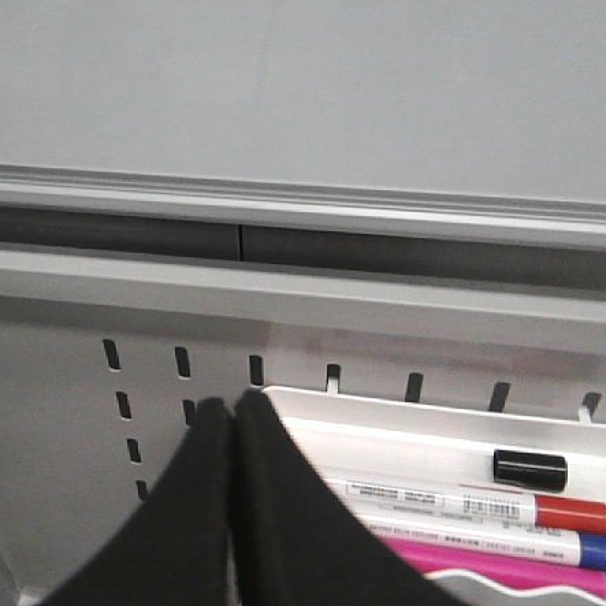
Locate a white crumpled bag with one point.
Not in this picture
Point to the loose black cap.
column 531, row 468
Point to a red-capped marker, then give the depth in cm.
column 478, row 505, 31 cm
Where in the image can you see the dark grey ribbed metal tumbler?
Dark grey ribbed metal tumbler not visible
